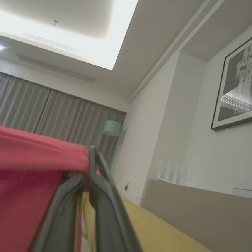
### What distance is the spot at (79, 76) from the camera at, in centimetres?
341.6cm

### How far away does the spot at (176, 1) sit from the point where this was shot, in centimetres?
177.9cm

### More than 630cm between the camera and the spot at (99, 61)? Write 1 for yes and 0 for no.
0

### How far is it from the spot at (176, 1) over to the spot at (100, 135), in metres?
2.316m

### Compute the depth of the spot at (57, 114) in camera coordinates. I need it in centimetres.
340.3cm

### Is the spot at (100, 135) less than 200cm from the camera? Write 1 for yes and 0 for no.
0

